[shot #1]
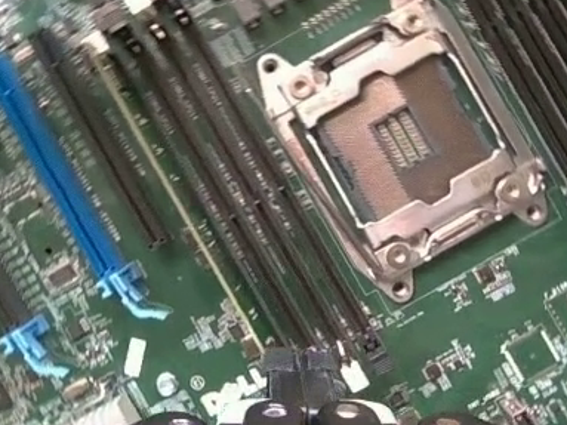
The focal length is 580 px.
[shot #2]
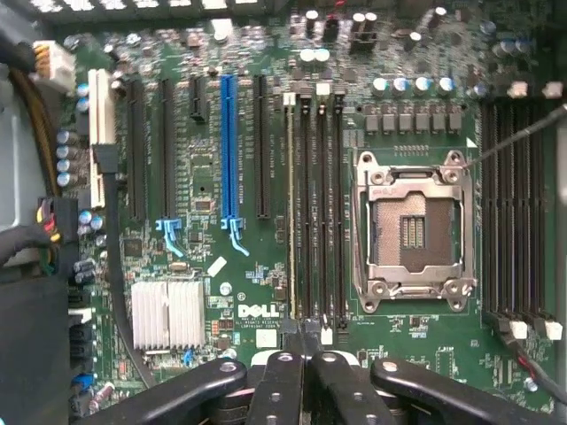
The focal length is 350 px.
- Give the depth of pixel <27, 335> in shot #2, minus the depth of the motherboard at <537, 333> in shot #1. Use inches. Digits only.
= -1.7
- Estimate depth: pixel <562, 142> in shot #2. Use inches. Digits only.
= 8.6
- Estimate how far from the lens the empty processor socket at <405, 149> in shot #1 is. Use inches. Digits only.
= 8.3
